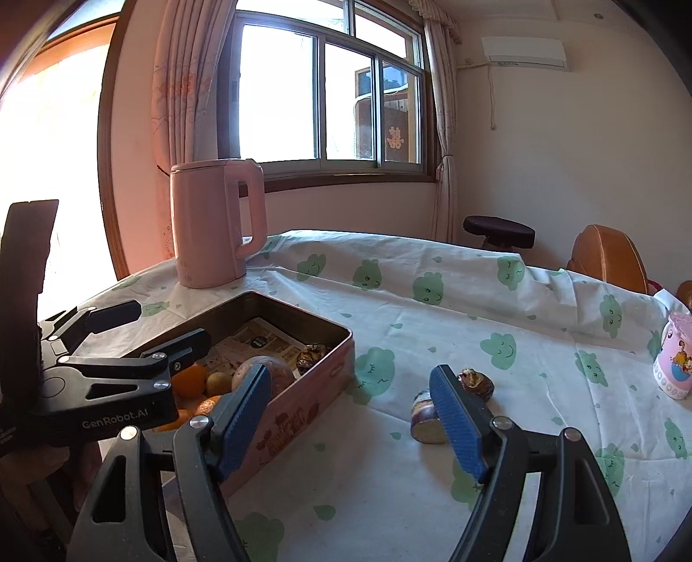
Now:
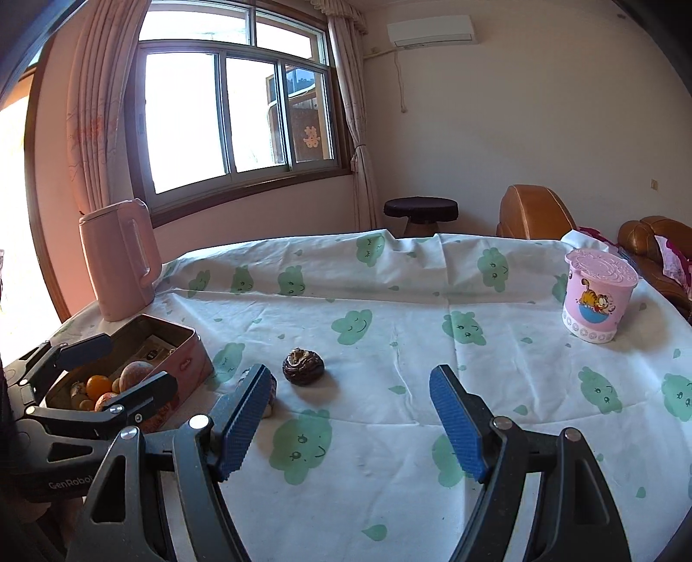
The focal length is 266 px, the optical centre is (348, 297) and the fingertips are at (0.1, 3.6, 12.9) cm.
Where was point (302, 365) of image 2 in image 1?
[480, 388]
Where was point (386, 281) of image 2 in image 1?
[527, 309]
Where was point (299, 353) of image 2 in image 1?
[472, 375]
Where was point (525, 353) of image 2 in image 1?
[634, 399]
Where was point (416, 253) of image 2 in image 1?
[552, 286]
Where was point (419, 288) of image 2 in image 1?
[553, 321]
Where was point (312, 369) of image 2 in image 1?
[488, 393]
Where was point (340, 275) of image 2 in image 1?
[483, 293]
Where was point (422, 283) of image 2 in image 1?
[557, 318]
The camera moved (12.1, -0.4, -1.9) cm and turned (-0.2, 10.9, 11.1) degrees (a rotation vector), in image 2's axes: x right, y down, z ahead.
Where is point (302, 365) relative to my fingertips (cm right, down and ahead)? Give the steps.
In image 1: (480, 388)
Lens distortion: too large to triangulate
Depth ≈ 22.3 cm
Right of the camera ≈ -4.0 cm
Down from the camera ≈ 5.9 cm
Offset = (right, down, depth) - fingertips = (-4.0, 5.9, 22.3) - (0.1, 3.6, 12.9) = (-4.1, 2.3, 9.4) cm
Between the fingers? no
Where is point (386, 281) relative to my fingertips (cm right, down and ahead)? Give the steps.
In image 1: (527, 309)
Lens distortion: too large to triangulate
Depth ≈ 34.6 cm
Right of the camera = (x - centre x) · depth / focal length = (386 - 348) · 34.6 / 266 = 4.9 cm
Down from the camera = (y - centre y) · depth / focal length = (281 - 297) · 34.6 / 266 = -2.1 cm
Offset = (right, down, depth) - fingertips = (4.9, -2.1, 34.6) - (0.1, 3.6, 12.9) = (4.8, -5.7, 21.7) cm
Between the fingers? no
